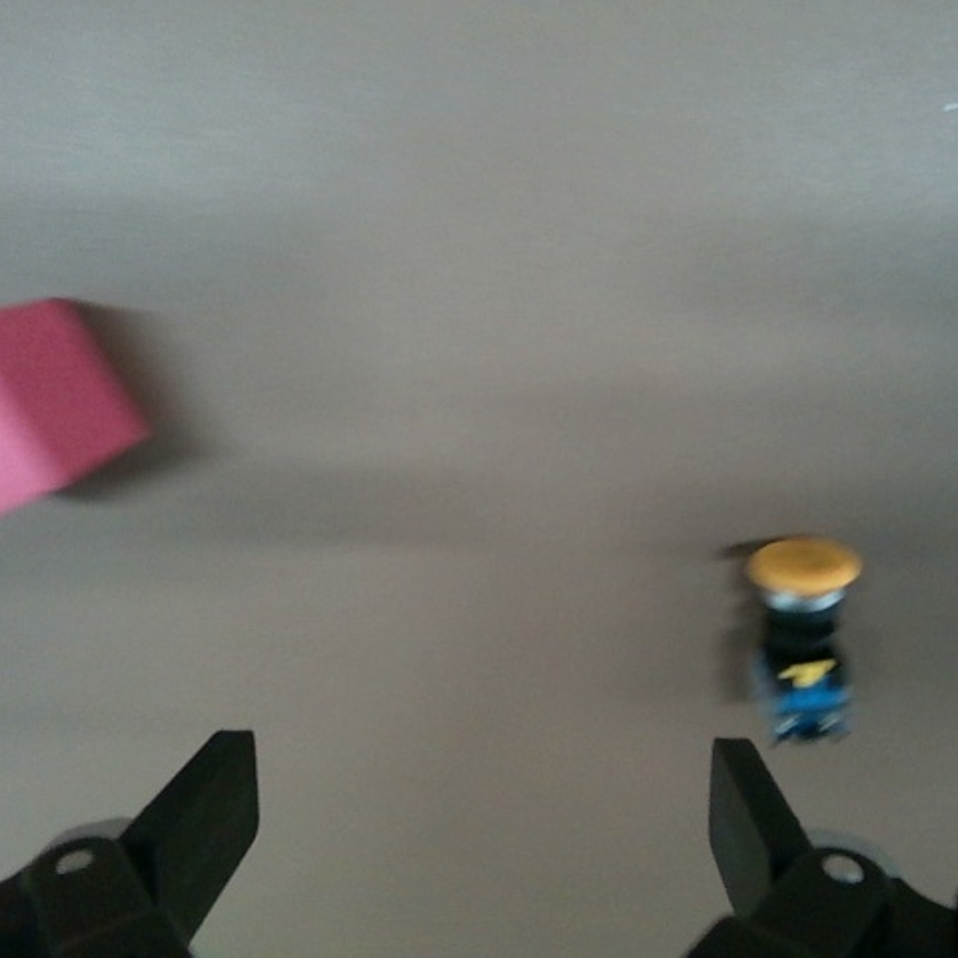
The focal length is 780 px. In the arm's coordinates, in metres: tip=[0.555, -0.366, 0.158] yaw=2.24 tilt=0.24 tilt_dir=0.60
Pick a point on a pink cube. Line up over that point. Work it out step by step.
Pink cube: at (10, 408)
Spot straight below the gripper: (512, 516)
Error right in the image ≈ -0.155 m
Error up in the image ≈ 0.062 m
Image right, in the arm's axes = (cos(yaw), sin(yaw)) = (cos(2.24), sin(2.24)) = (-0.620, 0.784)
Image up, in the arm's axes = (-sin(yaw), cos(yaw)) = (-0.784, -0.620)
Move = error right × image right + error up × image up = -0.155 × (-0.620, 0.784) + 0.062 × (-0.784, -0.620) = (0.047, -0.160) m
New position = tip + move = (0.555, -0.366) + (0.047, -0.160) = (0.602, -0.526) m
Length of the move = √(0.047² + (-0.160)²) = 0.167 m
Lined up before the move (within 0.02 m)? 0.167 ≥ 0.02, so no
